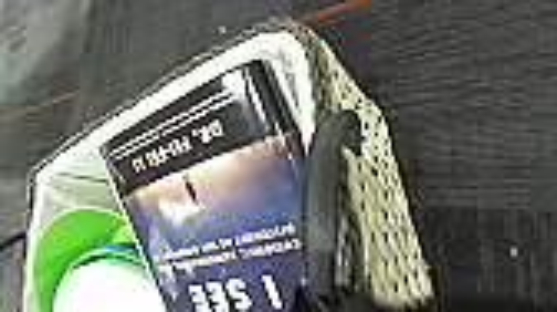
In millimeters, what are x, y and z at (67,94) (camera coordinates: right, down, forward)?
(-532, -168, 756)

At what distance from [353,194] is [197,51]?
43.2 cm

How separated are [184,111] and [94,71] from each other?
655mm

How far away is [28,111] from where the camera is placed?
0.889m

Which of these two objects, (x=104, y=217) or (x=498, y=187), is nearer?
(x=498, y=187)

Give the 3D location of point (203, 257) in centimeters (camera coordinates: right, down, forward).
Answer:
(-4.7, 7.0, 20.5)

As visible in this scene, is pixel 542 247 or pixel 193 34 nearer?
pixel 542 247

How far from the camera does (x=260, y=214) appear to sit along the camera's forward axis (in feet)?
0.591

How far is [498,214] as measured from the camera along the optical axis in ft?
0.807

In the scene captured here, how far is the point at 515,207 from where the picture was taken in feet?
0.791

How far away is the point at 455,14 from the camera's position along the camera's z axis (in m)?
0.291

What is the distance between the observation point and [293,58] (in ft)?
0.602

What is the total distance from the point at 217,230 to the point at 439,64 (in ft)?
0.883

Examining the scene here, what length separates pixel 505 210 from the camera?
24.4 cm

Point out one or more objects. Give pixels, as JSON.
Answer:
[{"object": "basket", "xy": [366, 207]}]

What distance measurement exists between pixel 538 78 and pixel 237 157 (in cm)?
27.0

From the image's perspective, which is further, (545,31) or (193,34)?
(193,34)

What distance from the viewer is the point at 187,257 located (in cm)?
21.3
